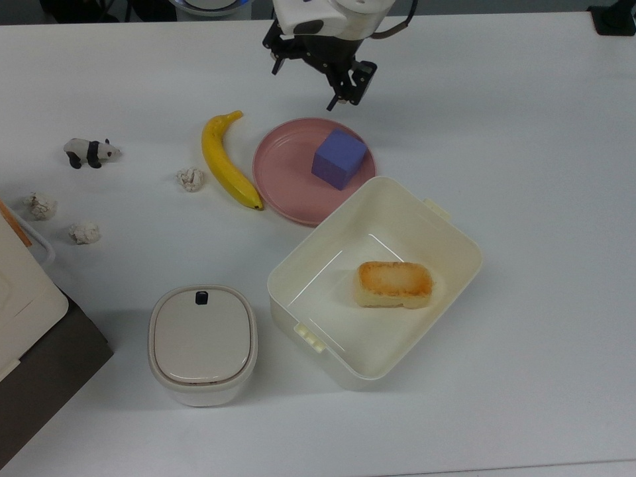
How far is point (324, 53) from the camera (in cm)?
69.9
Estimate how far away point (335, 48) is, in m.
0.689
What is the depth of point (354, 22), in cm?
63.3
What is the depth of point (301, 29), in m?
0.639
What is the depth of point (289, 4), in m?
0.627
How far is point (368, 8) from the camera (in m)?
0.613
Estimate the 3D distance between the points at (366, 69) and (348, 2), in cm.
14.2
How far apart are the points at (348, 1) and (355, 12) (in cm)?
1.6
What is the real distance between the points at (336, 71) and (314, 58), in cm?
3.3
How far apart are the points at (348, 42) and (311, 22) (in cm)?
6.7
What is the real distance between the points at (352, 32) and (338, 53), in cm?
4.8
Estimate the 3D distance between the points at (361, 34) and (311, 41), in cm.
6.5
